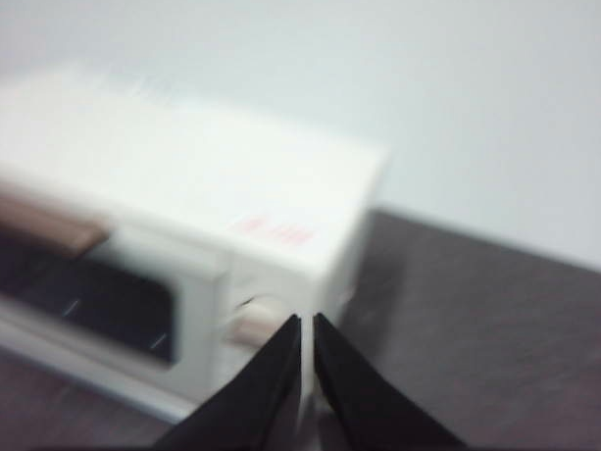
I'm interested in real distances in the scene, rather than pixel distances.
Q: Could you work out the distance between the point at (x=479, y=260) and the point at (x=293, y=262)?
A: 0.478 metres
Q: Depth check: is the point at (x=430, y=238) in front of the point at (x=348, y=256) from the camera's point of view?
A: no
Q: Compute the depth of the point at (x=149, y=177) in camera coordinates.
A: 0.306 metres
